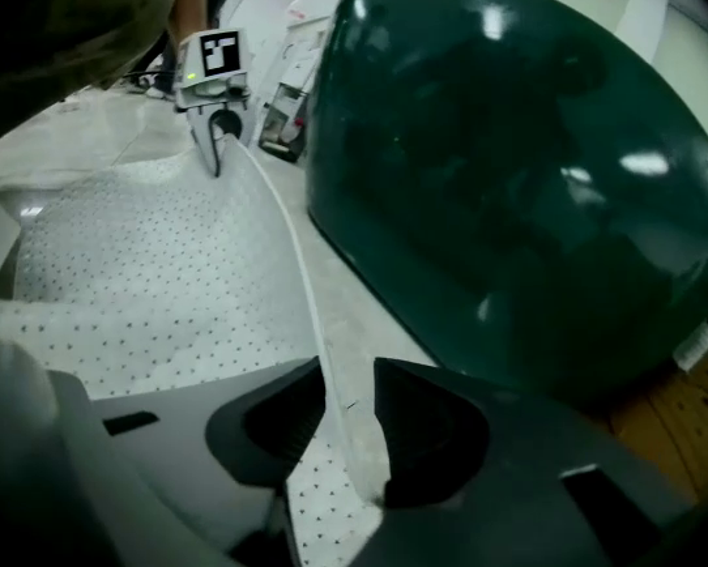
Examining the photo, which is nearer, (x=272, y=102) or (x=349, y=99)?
(x=349, y=99)

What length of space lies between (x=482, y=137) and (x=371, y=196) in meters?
0.20

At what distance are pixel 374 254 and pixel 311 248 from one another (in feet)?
0.42

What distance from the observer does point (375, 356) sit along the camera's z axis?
294 mm

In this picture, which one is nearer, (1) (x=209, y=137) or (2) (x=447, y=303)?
(1) (x=209, y=137)

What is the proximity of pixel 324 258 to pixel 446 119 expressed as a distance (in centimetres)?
32.1

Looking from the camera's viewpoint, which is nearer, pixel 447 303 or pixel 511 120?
pixel 511 120

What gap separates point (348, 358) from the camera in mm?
264

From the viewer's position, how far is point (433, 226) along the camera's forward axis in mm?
286

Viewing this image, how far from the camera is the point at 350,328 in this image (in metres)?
0.30

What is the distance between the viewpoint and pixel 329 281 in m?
0.35

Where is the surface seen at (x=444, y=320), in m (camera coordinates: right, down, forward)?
(0.155, 0.065, 0.322)

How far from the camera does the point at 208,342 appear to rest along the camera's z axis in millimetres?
184

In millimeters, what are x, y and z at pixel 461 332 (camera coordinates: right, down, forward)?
(180, 84, 308)

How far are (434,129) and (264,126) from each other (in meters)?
0.75

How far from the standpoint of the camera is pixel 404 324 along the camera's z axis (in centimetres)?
38.6

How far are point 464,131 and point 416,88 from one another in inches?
4.30

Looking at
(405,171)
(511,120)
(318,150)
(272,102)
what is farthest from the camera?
(272,102)

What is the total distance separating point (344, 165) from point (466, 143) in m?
0.23

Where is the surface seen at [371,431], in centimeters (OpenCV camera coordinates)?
(2.1, 17.5, 20.7)

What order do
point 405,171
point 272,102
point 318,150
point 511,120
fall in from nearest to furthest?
point 511,120 < point 405,171 < point 318,150 < point 272,102

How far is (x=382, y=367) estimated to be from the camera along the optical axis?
0.354 feet

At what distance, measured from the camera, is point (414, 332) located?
37.0 cm
